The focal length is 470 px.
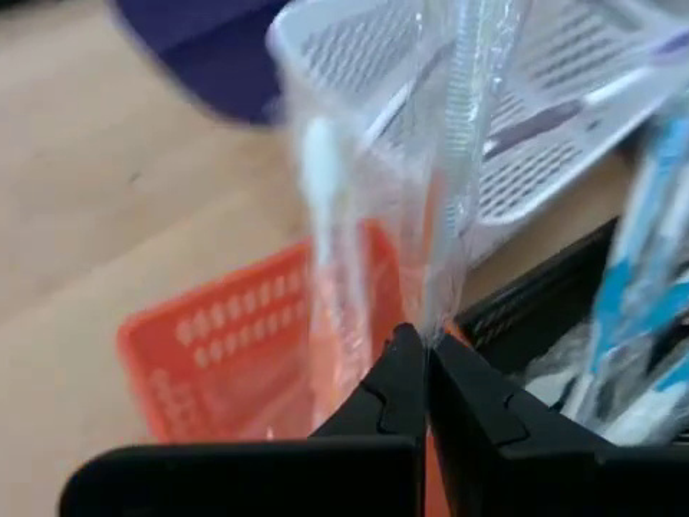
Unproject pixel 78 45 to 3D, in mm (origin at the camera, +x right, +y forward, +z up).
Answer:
(-173, 317, 140)

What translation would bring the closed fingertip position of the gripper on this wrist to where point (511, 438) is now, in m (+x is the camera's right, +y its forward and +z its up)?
(0.003, -0.050, -0.003)

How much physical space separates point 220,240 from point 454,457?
203 mm

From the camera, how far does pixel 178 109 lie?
0.978 feet

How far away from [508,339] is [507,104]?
0.590ft

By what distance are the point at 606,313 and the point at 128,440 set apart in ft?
0.718

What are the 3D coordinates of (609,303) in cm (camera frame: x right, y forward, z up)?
(12.0, 20.0, -2.0)

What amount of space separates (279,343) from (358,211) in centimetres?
8.3

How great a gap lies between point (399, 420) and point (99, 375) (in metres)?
0.200

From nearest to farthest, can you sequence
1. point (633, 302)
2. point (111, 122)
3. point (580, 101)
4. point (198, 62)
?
1. point (633, 302)
2. point (580, 101)
3. point (111, 122)
4. point (198, 62)

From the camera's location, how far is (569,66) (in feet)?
0.960

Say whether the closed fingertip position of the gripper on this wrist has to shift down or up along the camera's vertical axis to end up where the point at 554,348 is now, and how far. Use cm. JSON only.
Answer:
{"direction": "down", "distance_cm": 2.1}

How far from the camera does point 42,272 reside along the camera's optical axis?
0.242 meters

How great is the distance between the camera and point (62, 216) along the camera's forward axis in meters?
0.258

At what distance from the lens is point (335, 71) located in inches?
10.47

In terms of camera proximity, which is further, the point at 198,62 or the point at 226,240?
the point at 198,62

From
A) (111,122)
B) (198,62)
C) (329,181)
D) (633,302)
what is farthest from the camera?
(198,62)

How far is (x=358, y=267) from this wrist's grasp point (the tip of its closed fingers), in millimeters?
64

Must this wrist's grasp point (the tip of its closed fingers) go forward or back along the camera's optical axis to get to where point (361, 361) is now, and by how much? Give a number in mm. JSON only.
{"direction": "forward", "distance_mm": 60}

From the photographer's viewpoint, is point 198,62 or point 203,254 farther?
point 198,62

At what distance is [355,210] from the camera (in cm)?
17.0

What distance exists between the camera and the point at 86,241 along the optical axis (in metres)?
0.251

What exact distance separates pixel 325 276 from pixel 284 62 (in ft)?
0.339

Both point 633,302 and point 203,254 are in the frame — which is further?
point 203,254

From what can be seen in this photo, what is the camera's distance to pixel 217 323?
19.1 cm

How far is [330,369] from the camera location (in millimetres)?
168

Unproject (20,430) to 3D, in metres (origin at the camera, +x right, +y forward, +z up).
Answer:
(-0.138, 0.208, -0.074)
